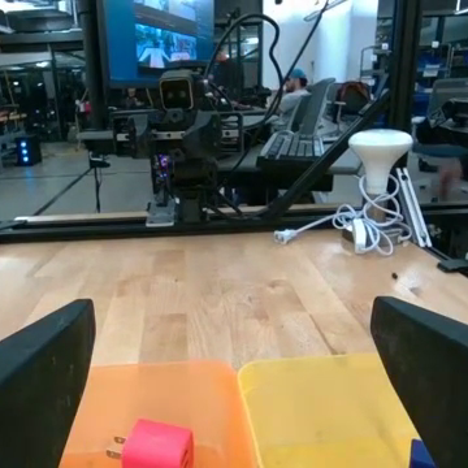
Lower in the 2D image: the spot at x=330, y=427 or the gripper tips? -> The spot at x=330, y=427.
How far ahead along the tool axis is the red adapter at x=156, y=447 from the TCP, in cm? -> 10.6 cm.
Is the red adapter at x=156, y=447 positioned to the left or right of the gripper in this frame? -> Left.
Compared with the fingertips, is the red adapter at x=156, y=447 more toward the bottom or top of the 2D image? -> Bottom.
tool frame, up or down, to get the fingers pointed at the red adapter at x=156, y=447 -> Down.
